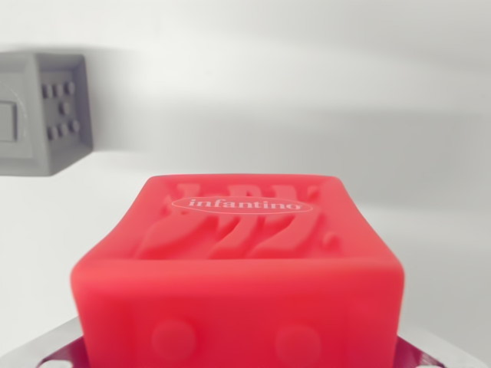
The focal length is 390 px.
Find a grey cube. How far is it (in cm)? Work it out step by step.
Pixel: (44, 113)
Opposite edges: (46, 54), (46, 175)
Span in the image = 175 − 54 = 121 px
Physical span ≈ 5.5 cm
Distance from the camera = focal length × physical span ÷ span in the image = 390 × 5.5 ÷ 121 = 17.7 cm
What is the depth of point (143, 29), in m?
0.21
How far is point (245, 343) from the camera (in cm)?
7.1
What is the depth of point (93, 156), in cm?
23.0
